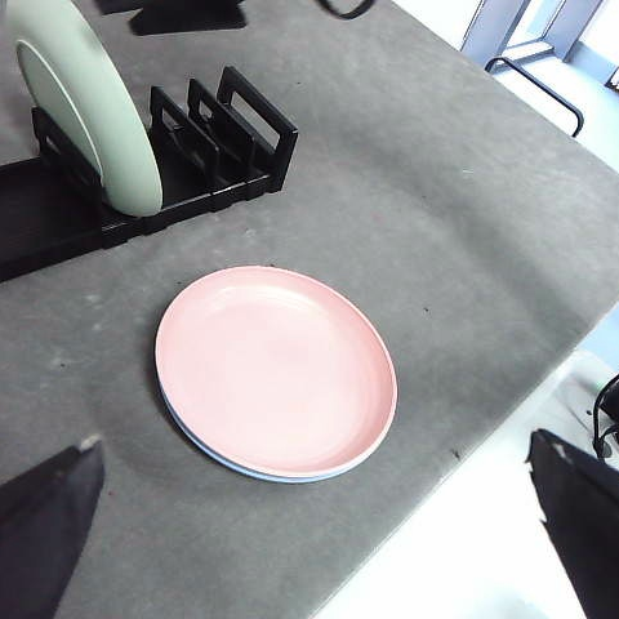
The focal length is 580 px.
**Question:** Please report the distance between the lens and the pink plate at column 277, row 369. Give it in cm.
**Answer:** Looks like 49.7 cm.

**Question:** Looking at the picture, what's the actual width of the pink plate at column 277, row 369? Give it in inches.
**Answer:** Maybe 7.9 in.

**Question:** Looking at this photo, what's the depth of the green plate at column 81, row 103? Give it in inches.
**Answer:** Looks like 16.2 in.

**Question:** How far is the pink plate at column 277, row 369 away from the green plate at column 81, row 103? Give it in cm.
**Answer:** I get 25.0 cm.

